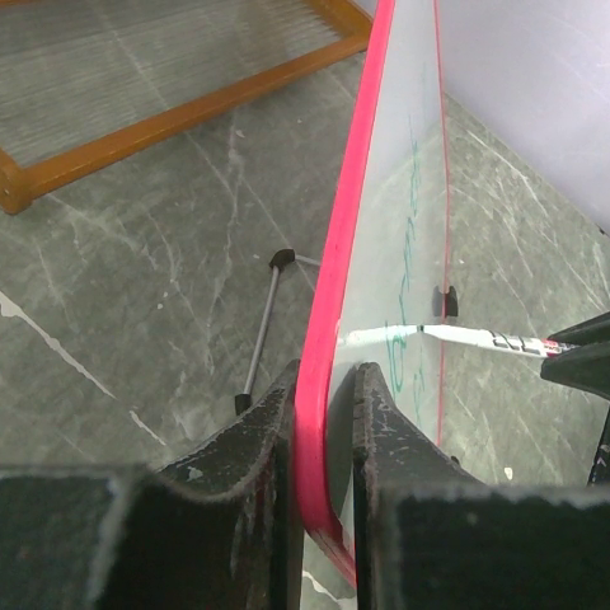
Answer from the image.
* **L/R offset from the gripper to the marker located at x=481, y=338:** 2.8 in right
* **approach-axis distance from the jaw tips to the marker located at x=481, y=338:** 3.5 in
